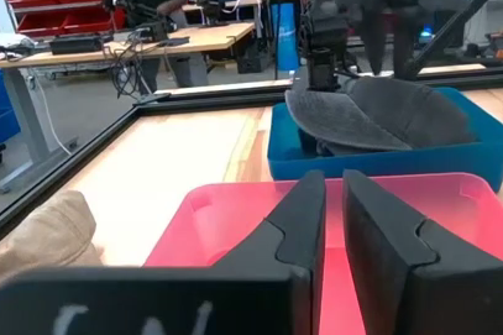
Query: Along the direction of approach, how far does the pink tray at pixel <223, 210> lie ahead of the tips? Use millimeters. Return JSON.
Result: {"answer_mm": 213}
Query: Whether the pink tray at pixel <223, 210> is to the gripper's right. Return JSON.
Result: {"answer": false}
